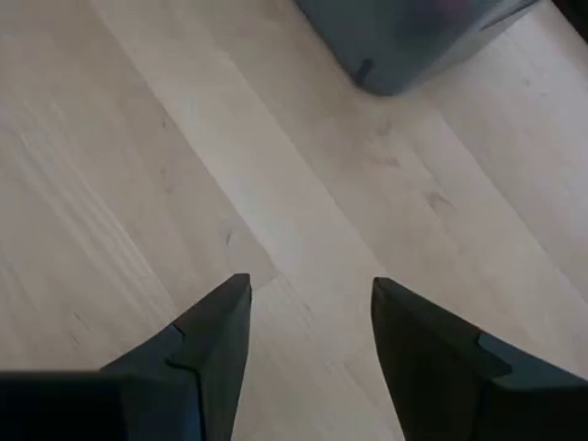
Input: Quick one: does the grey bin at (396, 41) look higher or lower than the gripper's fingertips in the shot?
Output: higher
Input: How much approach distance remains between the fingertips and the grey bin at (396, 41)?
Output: around 0.110 m
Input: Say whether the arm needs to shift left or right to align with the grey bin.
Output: right
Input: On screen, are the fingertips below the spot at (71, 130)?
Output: yes
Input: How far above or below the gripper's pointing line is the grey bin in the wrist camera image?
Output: up: 0.071 m
